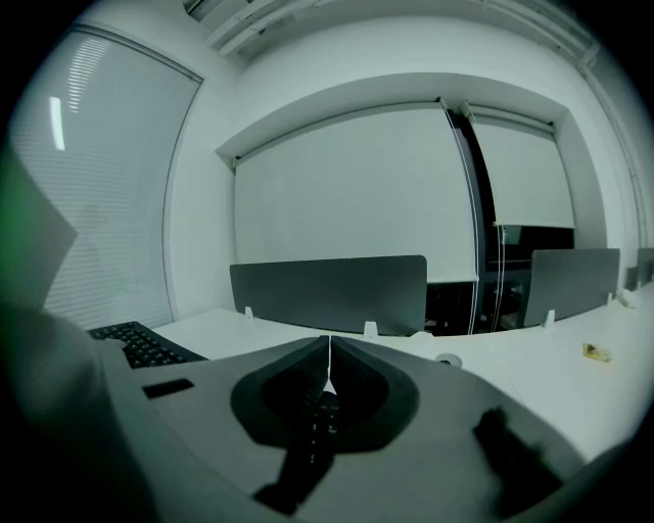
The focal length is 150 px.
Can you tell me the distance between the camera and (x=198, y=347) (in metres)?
0.382

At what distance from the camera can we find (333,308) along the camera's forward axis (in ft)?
1.609

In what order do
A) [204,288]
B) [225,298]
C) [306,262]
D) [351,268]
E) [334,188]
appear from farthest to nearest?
[225,298]
[204,288]
[334,188]
[306,262]
[351,268]

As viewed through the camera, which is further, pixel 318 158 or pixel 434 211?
pixel 318 158

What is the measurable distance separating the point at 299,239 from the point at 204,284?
622mm

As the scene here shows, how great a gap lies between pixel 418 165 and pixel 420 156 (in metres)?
0.047

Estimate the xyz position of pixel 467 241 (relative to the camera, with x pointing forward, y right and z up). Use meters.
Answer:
(0.491, 0.541, 0.074)

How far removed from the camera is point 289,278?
0.539 m

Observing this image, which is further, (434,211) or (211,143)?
(211,143)

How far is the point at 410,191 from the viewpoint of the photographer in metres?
0.559

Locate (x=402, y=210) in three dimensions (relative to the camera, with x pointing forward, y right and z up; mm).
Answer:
(577, 289, 200)

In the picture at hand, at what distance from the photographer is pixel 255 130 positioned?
69.9 centimetres

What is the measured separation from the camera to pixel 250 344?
17.05 inches

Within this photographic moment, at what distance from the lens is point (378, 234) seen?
2.020 feet

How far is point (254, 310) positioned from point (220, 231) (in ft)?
1.916

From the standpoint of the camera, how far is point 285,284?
0.549m

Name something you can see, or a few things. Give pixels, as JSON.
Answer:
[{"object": "keyboard", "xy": [142, 345]}]

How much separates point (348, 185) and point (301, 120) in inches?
20.03
